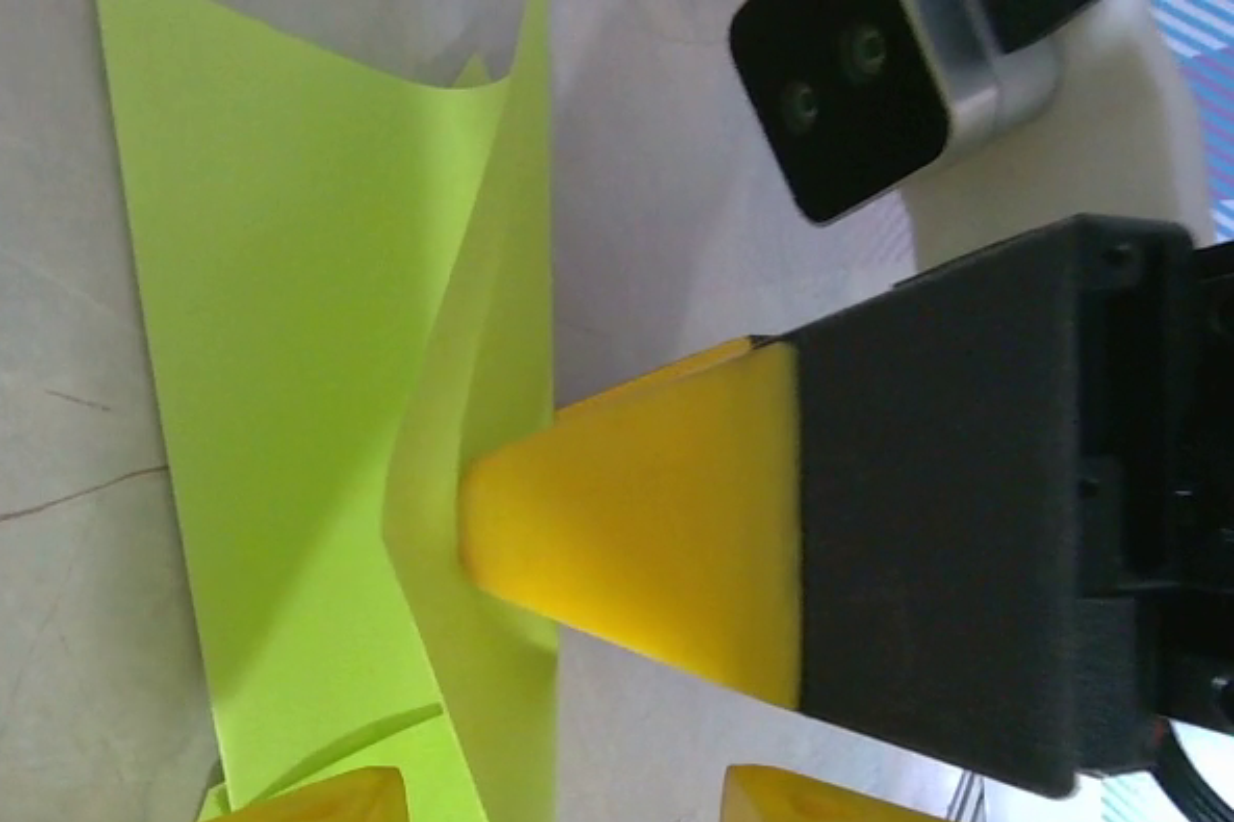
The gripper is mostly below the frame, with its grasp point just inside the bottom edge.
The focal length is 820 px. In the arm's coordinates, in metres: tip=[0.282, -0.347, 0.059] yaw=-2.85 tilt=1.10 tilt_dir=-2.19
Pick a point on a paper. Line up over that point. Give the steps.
Paper: at (344, 234)
Spot straight below the gripper: (330, 775)
Error right in the picture ≈ -0.003 m
Error up in the picture ≈ 0.077 m
Picture right, in the arm's axes = (cos(yaw), sin(yaw)) = (cos(-2.85), sin(-2.85)) = (-0.958, -0.287)
Picture up, in the arm's axes = (-sin(yaw), cos(yaw)) = (0.287, -0.958)
Move = error right · picture right + error up · picture up = -0.003 · (-0.958, -0.287) + 0.077 · (0.287, -0.958) = (0.025, -0.073) m
Target = tip + move = (0.282, -0.347) + (0.025, -0.073) = (0.307, -0.420) m
Length of the move = √(0.025² + (-0.073)²) = 0.077 m
Lined up before moving (within 0.02 m)? 0.077 ≥ 0.02, so no
